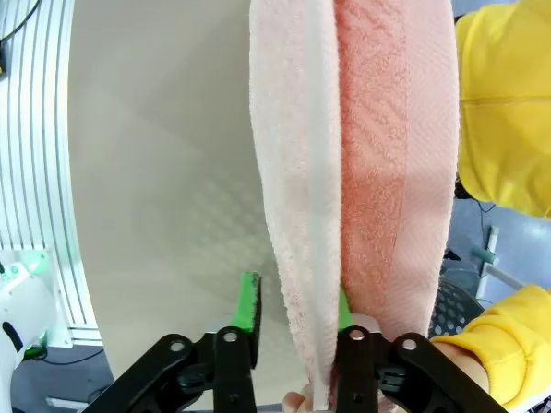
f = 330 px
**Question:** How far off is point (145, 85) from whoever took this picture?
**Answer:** The z-distance from the camera to point (145, 85) is 42.1 cm.

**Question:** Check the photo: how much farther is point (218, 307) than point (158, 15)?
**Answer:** The camera's distance to point (218, 307) is greater than its distance to point (158, 15) by 12.0 cm.

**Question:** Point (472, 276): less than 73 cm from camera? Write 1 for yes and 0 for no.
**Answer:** 0

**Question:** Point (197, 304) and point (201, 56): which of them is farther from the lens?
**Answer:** Of point (197, 304) and point (201, 56), the camera is farther from point (197, 304).

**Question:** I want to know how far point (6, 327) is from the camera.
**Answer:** From where the picture was taken, point (6, 327) is about 41.6 cm away.

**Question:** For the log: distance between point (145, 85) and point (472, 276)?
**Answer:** Between point (145, 85) and point (472, 276), the distance is 137.9 cm.

